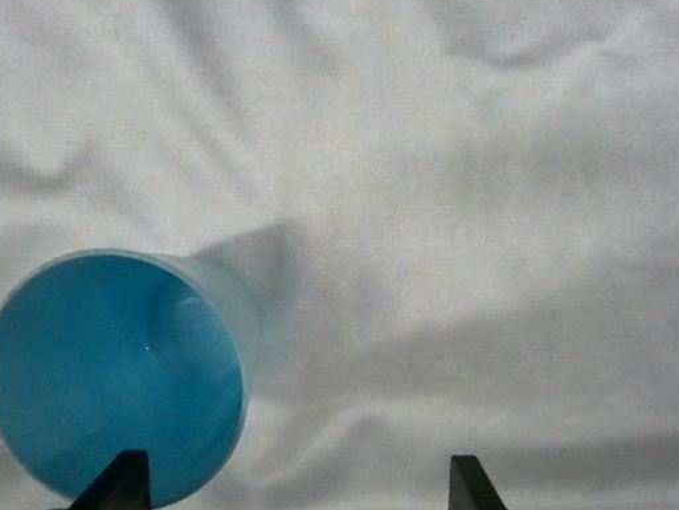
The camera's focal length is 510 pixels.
**Question:** How far off is the cup at pixel (118, 379) from point (90, 293)?
**Answer:** That's roughly 3.7 cm.

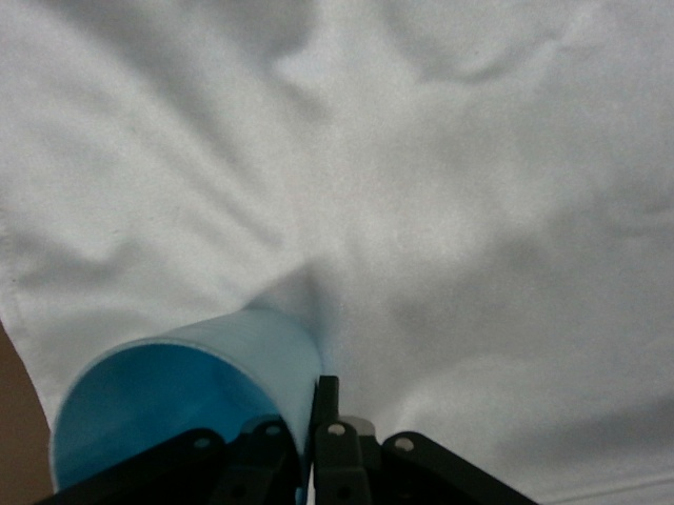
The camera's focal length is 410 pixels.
**Question:** How far off is point (97, 295) from the blue cup at pixel (191, 384)?
**Answer:** That's roughly 6.8 cm.

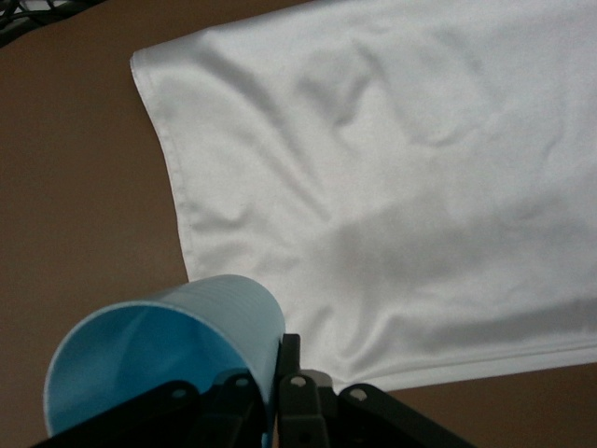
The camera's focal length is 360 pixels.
**Question:** How far off is point (340, 400) from the small round bright-blue plastic cup at pixel (159, 350)?
**Answer:** That's roughly 10.2 cm.

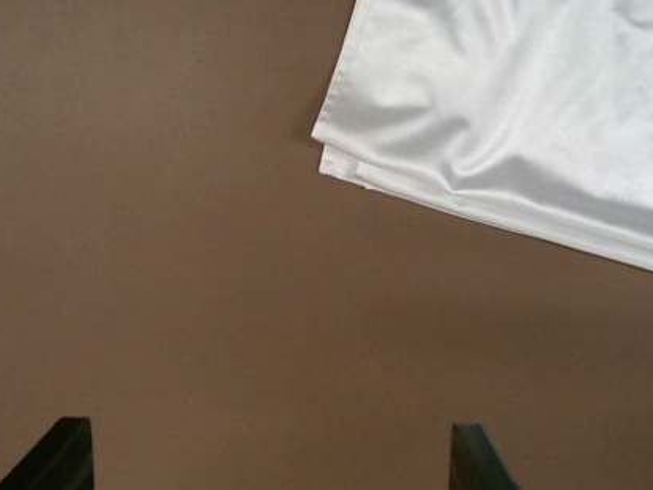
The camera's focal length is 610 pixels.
**Question:** How far off is the cloth at pixel (620, 41) from point (540, 226)?
**Answer:** That's roughly 18.0 cm.

